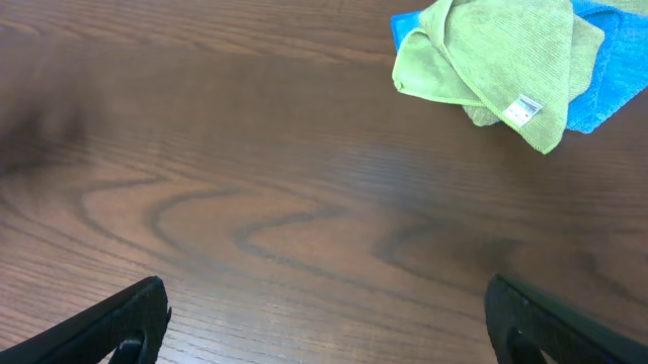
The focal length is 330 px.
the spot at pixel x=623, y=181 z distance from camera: 30.3 cm
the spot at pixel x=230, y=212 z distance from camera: 32.7 cm
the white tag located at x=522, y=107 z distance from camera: 30.0 cm
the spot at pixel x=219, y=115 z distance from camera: 37.6 cm
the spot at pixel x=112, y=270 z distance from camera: 31.5 cm
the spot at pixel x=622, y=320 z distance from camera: 25.9 cm
